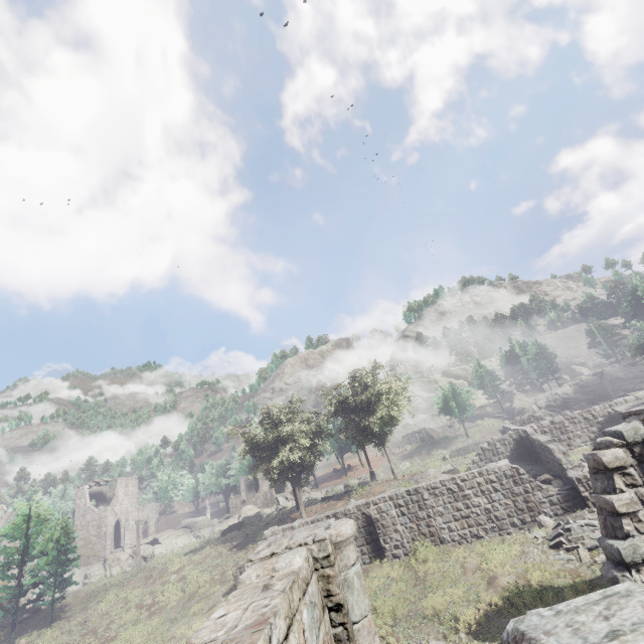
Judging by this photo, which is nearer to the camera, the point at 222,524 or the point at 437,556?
the point at 437,556

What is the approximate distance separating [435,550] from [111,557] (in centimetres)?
4755

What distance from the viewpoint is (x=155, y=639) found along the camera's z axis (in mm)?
18062

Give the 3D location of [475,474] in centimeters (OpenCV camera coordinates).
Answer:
(806, 801, 1692)

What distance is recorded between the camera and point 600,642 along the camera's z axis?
108cm

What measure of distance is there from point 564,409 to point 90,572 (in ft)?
227

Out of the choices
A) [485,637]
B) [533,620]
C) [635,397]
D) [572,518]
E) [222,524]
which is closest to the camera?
[533,620]

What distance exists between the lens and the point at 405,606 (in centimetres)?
1332

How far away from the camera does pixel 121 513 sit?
164ft

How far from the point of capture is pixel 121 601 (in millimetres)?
25609

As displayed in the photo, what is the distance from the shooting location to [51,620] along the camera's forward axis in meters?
25.4

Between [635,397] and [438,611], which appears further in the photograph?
[635,397]

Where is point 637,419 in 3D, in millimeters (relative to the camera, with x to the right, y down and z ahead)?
(9077, 2794, 9266)

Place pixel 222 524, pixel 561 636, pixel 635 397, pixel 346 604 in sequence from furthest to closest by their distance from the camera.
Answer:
pixel 222 524, pixel 635 397, pixel 346 604, pixel 561 636

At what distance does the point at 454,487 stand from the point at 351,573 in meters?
14.8

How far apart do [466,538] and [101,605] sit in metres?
28.8

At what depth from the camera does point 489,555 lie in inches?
563

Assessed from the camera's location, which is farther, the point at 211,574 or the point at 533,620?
the point at 211,574

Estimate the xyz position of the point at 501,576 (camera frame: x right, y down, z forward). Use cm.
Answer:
(731, 1034, 1311)

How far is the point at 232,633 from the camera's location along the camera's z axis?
257 centimetres

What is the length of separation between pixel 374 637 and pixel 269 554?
1.90m

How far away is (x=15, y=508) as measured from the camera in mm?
27984

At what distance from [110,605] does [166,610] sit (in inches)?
363
